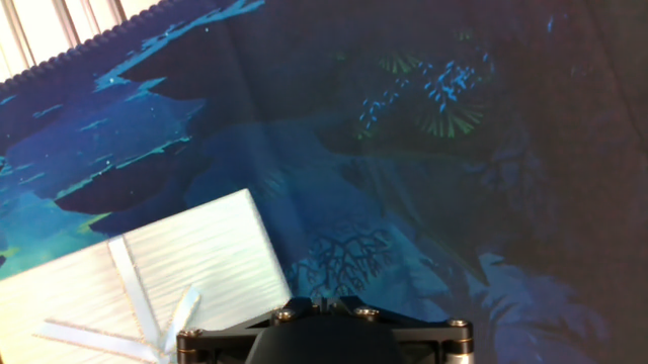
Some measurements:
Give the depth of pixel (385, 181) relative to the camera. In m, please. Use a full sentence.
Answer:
Pixel (385, 181) lies at roughly 0.31 m from the camera.
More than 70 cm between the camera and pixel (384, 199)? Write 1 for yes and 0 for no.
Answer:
0
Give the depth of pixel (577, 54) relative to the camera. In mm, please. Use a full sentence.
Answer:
The camera sees pixel (577, 54) at a depth of 288 mm.
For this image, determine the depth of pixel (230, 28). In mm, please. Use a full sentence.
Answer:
The range from the camera to pixel (230, 28) is 319 mm.
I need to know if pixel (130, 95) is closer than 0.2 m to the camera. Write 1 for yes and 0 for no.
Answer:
0
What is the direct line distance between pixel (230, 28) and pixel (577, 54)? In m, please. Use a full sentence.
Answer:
Measured point to point, pixel (230, 28) and pixel (577, 54) are 0.23 m apart.
